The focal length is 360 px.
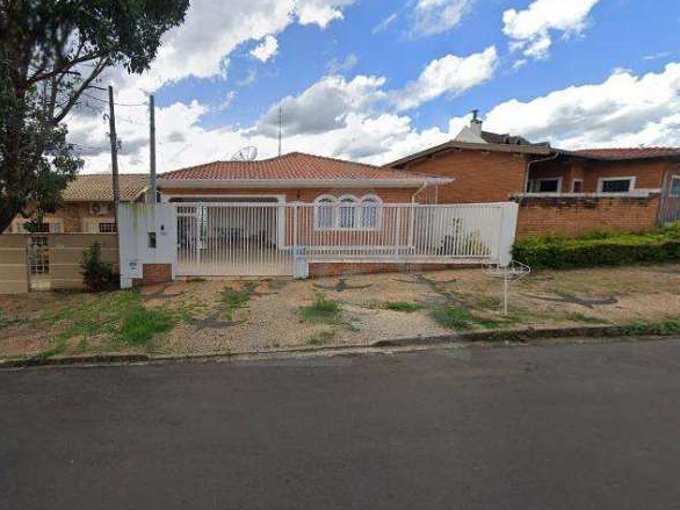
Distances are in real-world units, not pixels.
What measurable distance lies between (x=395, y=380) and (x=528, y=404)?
1.28m

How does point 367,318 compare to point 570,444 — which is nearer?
point 570,444

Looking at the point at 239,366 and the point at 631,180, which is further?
the point at 631,180

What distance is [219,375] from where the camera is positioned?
13.3 ft

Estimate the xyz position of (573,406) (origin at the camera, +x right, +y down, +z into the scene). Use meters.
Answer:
(2.11, 1.36, 3.14)

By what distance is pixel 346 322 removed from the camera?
5.64m

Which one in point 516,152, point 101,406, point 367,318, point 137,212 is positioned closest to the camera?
point 101,406

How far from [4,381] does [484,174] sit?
14445mm

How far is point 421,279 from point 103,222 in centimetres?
2459

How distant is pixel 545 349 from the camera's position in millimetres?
4521

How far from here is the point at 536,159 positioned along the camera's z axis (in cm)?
1328

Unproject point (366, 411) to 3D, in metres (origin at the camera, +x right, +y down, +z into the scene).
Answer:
(0.24, 1.40, 3.17)

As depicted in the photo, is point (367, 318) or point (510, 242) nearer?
point (367, 318)

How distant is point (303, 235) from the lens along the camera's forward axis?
34.9 ft

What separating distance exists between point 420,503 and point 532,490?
2.34 feet

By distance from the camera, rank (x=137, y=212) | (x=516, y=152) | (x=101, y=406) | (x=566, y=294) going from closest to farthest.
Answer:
1. (x=101, y=406)
2. (x=566, y=294)
3. (x=137, y=212)
4. (x=516, y=152)

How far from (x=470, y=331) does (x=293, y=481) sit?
11.3 ft

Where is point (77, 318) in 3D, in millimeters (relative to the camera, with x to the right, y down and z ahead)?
(-4565, 1117, 6381)

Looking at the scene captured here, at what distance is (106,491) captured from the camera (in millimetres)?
2290

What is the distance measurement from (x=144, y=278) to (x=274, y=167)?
261 inches

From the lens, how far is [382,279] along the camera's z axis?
8.75 metres

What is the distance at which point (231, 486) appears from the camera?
231cm

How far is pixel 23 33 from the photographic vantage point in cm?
610
